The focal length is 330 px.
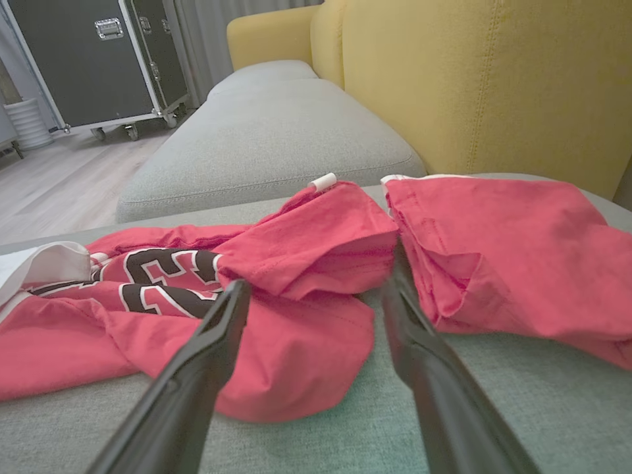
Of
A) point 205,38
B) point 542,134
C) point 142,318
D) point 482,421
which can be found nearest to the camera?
point 482,421

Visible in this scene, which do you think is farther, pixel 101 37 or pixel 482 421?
pixel 101 37

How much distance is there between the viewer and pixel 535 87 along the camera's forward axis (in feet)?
1.493

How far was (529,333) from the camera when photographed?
148 mm

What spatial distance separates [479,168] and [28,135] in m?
3.356

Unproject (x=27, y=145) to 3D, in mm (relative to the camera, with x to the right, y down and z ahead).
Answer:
(-2346, -745, 2592)

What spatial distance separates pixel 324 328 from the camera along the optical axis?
0.165 metres

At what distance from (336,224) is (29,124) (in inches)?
132.15

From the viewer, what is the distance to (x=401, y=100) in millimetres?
729

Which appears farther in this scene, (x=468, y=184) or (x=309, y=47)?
(x=309, y=47)

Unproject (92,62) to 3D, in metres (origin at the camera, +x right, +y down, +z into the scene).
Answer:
(-1.449, -1.134, 2.126)

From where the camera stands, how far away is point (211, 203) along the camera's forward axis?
1.777ft

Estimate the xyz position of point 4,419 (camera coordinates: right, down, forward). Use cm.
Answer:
(-16.5, 9.6, 15.5)

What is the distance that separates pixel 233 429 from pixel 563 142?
0.591 metres

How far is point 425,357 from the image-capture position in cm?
7.5

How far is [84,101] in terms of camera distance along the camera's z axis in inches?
87.76

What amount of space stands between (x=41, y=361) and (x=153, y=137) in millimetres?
2552

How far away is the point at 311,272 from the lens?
16.7 cm

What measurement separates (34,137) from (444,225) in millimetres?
3465

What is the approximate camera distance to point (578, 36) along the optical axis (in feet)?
1.393

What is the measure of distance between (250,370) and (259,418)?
0.83 inches

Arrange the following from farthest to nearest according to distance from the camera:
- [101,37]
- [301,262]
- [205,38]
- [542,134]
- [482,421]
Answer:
[205,38] > [101,37] > [542,134] > [301,262] > [482,421]

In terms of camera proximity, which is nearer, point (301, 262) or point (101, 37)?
point (301, 262)
